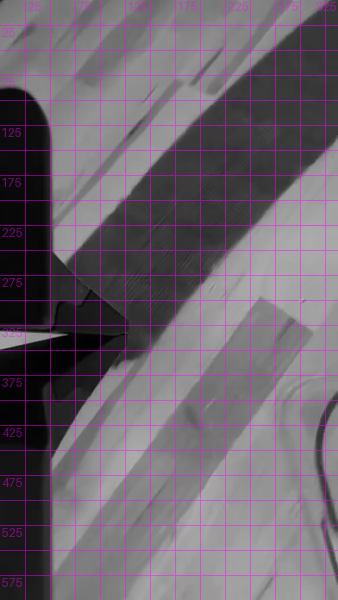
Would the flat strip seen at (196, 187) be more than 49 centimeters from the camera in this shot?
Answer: no
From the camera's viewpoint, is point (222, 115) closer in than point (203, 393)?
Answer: no
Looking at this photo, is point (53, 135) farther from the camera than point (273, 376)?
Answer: yes
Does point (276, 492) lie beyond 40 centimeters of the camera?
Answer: no
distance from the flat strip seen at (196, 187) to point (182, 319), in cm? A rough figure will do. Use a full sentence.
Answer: The vector from the flat strip seen at (196, 187) to point (182, 319) has a length of 11 centimeters.
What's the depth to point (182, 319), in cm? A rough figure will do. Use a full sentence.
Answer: Relative to the camera, point (182, 319) sits at a depth of 23 centimeters.
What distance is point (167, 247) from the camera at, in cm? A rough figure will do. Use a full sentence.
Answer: In camera coordinates, point (167, 247) has a depth of 24 centimeters.
